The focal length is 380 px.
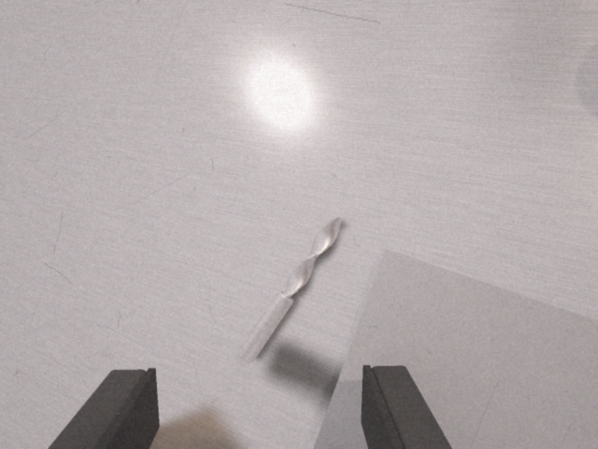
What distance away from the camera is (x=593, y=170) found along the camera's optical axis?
0.129m

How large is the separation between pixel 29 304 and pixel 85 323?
46mm

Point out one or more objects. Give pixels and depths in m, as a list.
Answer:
- tile (473,362): 0.125 m

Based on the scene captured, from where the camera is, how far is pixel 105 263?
0.202 metres

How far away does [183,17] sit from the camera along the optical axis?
218mm

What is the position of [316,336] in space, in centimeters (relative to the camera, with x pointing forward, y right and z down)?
(15.3, 0.7, 4.5)

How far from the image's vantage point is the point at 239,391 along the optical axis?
16.0 centimetres

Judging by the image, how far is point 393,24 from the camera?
16.8 centimetres

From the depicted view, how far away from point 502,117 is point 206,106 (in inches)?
5.42

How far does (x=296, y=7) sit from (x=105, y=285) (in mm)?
172

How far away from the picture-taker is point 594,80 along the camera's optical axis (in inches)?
5.30

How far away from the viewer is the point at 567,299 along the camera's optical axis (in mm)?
125

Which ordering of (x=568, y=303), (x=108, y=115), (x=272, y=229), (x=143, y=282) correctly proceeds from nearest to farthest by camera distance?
(x=568, y=303) < (x=272, y=229) < (x=143, y=282) < (x=108, y=115)

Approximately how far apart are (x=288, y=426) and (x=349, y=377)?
34 mm

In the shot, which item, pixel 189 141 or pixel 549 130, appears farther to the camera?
pixel 189 141

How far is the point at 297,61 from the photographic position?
0.183m

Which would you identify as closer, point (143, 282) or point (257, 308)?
point (257, 308)

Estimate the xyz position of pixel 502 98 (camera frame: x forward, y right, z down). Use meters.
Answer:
(0.145, 0.077, -0.048)
